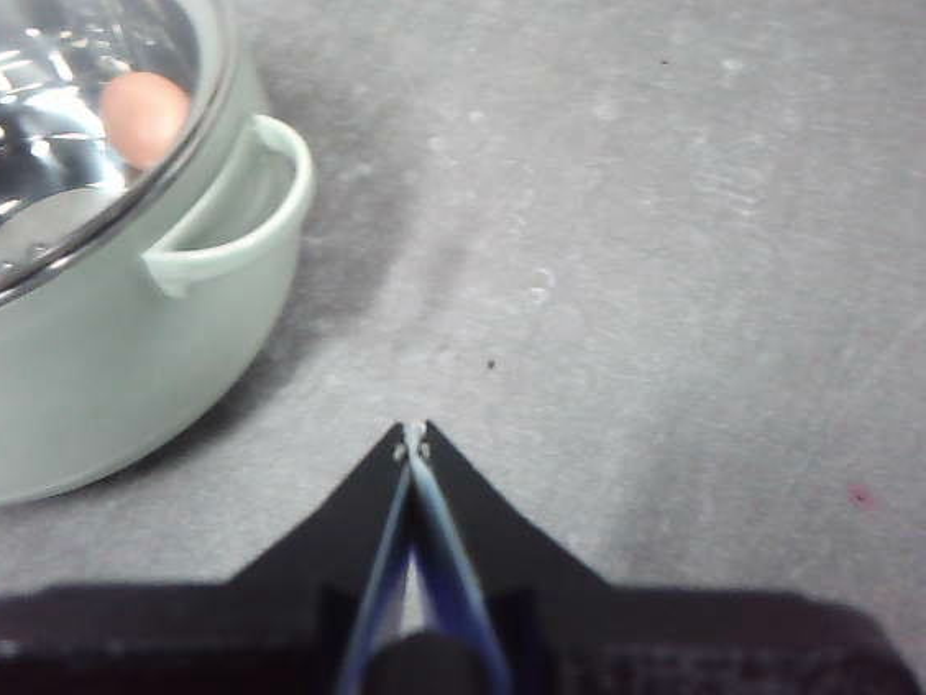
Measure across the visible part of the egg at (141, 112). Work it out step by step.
True size ≈ 4.0 cm
Edge pixels: (117, 149), (164, 78)
Apparent size = √((164 - 117)² + (149 - 78)²) = 85 px
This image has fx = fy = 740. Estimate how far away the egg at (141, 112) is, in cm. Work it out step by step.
Depth = focal length · true size / apparent size = 740 · 4.0 / 85 = 34.8 cm
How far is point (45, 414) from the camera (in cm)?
24.8
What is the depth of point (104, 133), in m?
0.375
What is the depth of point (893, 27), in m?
0.456
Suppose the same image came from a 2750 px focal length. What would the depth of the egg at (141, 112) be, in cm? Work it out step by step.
Depth = focal length · true size / apparent size = 2750 · 4.0 / 85 = 129.4 cm
